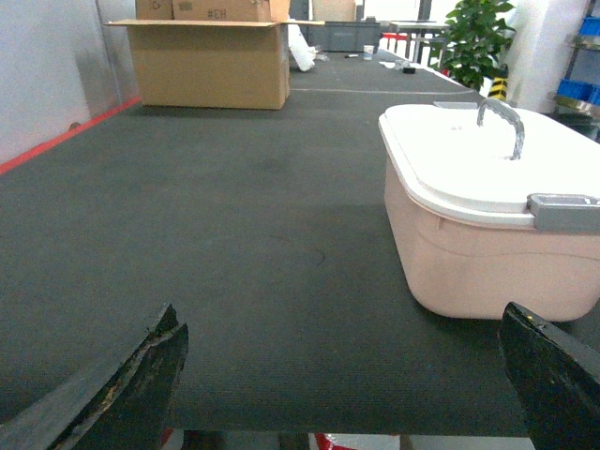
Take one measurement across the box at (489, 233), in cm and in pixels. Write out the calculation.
Actual span ≈ 24.8 cm
Endpoints: (489, 98), (489, 318)
Span in pixels = 318 − 98 = 220 px
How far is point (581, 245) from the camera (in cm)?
31.8
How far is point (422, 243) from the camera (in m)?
0.36
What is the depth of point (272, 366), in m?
0.36
